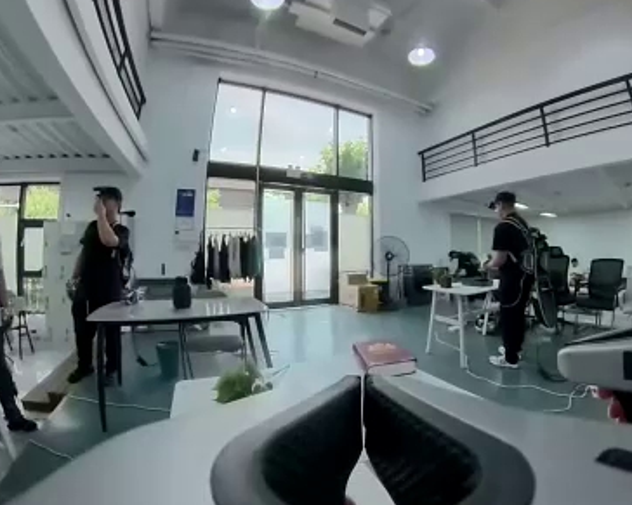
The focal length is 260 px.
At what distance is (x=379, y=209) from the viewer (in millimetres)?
5492

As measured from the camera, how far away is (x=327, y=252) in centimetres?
544.5

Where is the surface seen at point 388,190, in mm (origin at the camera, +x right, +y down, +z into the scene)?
(1588, -1406, 5588)

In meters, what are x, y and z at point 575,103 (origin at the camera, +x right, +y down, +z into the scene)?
(3.950, -2.351, 2.520)

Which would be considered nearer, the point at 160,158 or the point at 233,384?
the point at 233,384

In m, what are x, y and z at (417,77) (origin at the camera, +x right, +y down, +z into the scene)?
(2.507, -4.575, 5.647)

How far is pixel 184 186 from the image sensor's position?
4.074 metres

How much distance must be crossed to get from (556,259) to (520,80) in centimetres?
338.1

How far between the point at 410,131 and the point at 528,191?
3.174 m

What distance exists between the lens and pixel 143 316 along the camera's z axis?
151.2 cm

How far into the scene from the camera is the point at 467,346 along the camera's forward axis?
2.665 meters

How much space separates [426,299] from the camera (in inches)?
204.84

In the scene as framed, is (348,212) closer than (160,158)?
No

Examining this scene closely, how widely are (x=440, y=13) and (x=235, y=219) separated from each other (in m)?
5.760

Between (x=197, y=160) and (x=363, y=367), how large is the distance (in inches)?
173.97

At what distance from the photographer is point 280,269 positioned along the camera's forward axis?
16.597 ft

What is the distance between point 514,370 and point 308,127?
17.681 ft

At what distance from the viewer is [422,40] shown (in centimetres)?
450.8

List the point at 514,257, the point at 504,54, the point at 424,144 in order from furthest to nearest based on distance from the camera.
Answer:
the point at 424,144 → the point at 504,54 → the point at 514,257

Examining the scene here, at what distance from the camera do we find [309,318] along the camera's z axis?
174.22 inches

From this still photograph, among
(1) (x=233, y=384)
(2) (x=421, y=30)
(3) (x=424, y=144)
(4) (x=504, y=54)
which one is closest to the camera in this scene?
(1) (x=233, y=384)

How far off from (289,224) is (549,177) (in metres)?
4.801

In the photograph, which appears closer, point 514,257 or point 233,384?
point 233,384
